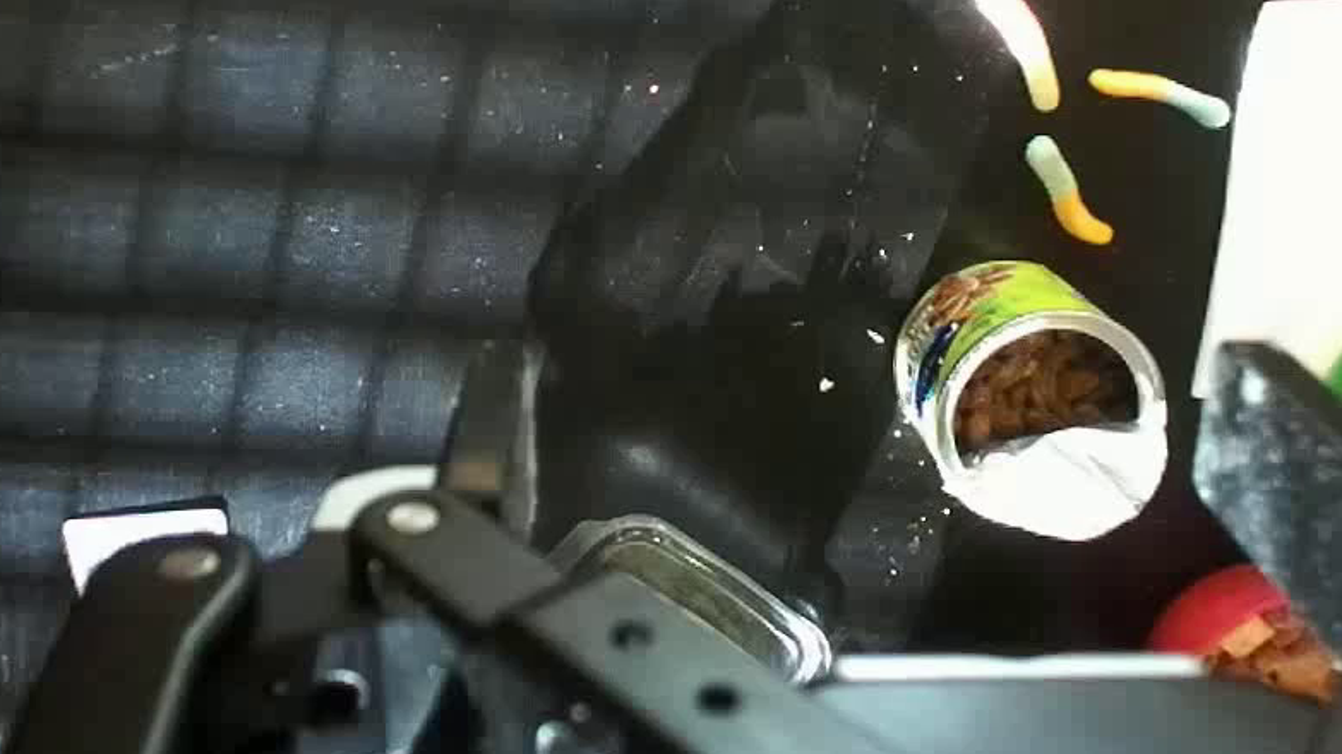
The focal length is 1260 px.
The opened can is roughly 10.8 centimeters across.
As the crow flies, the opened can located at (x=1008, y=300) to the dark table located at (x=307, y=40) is 27.5 centimeters.
